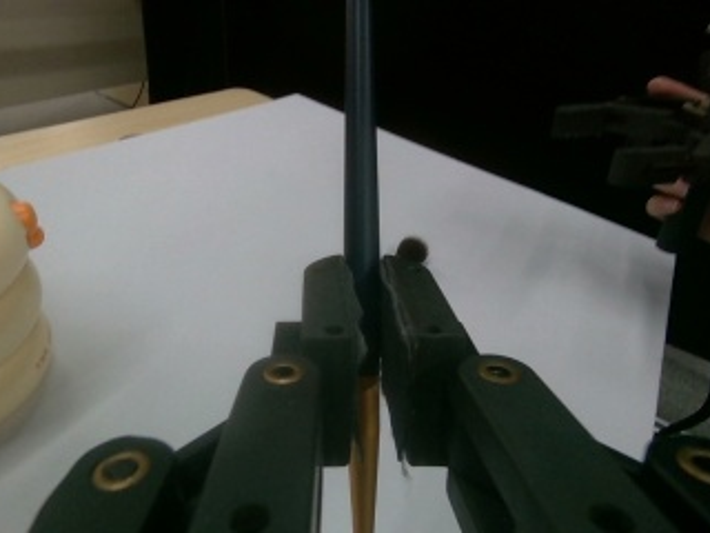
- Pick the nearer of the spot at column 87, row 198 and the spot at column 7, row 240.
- The spot at column 7, row 240
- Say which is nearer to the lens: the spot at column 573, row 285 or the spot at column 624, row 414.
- The spot at column 624, row 414
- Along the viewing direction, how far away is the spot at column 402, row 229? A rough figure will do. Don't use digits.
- Four hundred thirty-three millimetres
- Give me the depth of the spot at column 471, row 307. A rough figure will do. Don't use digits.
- Three hundred sixty-six millimetres
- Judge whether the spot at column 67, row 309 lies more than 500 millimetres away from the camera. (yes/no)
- No
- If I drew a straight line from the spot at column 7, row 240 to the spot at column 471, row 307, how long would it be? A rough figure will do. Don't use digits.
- Two hundred ninety-five millimetres
